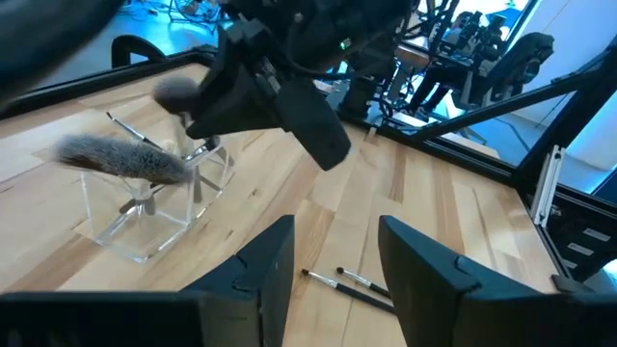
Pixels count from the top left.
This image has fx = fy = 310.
the surface at (38, 213) depth (centimeters)	28.2
camera range to the surface at (187, 23) (centimeters)	363.8
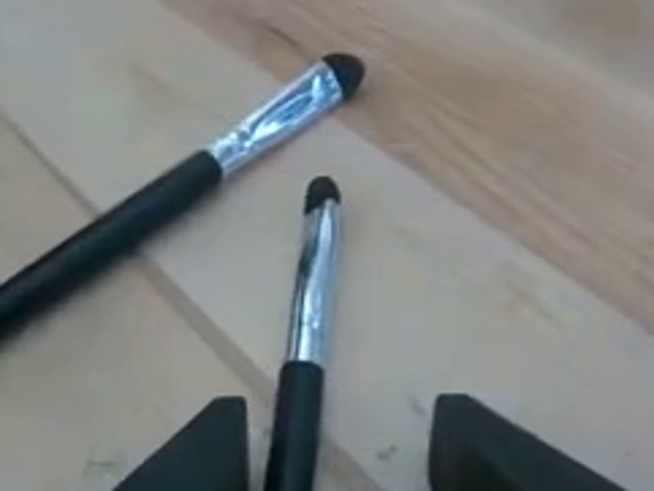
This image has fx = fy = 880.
the surface at (457, 128) depth (centimeters)	15.6
camera range to the surface at (123, 253) (centimeters)	14.0
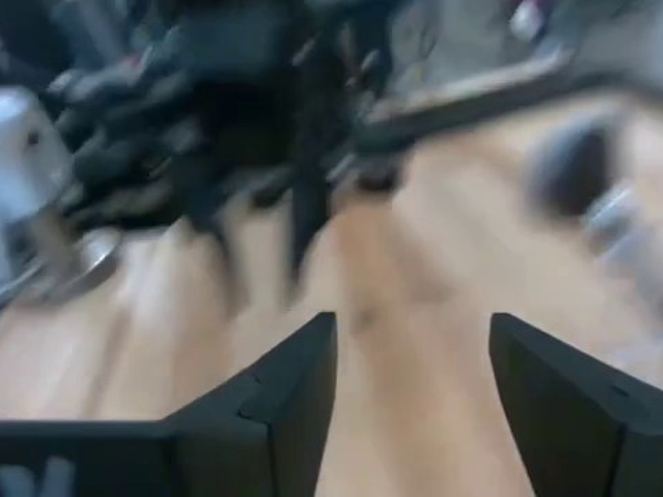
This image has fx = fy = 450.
the surface at (578, 438) depth (centimeters)	6.6
camera range to the surface at (225, 305) (centimeters)	39.2
